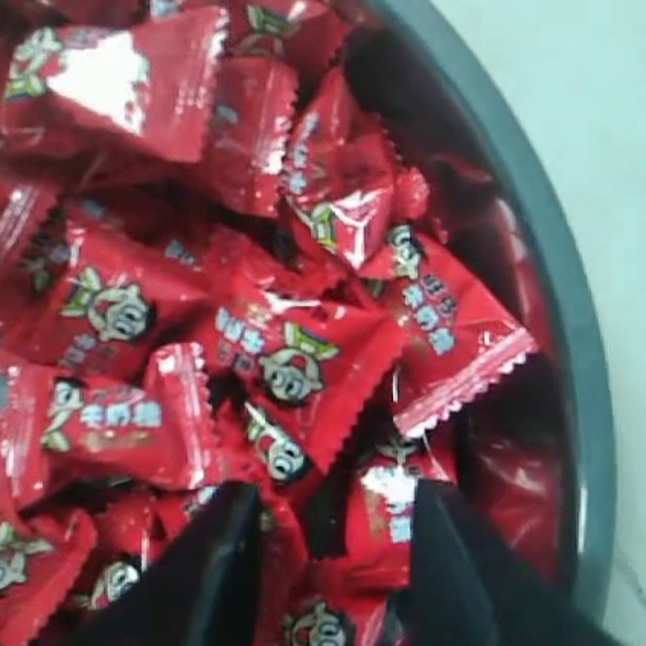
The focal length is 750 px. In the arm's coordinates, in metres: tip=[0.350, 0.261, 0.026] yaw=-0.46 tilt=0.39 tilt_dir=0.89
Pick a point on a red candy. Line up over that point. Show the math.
Red candy: pixel (156, 67)
Spot straight below the gripper: (321, 494)
Offset right in the image ≈ -0.031 m
Offset up in the image ≈ 0.076 m
Image right, in the arm's axes = (cos(yaw), sin(yaw)) = (cos(-0.46), sin(-0.46)) = (0.896, -0.444)
Image up, in the arm's axes = (-sin(yaw), cos(yaw)) = (0.444, 0.896)
Move = offset right × image right + offset up × image up = -0.031 × (0.896, -0.444) + 0.076 × (0.444, 0.896) = (0.006, 0.082) m
Target = tip + move = (0.350, 0.261) + (0.006, 0.082) = (0.356, 0.343) m
Length of the move = √(0.006² + 0.082²) = 0.082 m
Lined up before moving (within 0.02 m)? 0.082 ≥ 0.02, so no
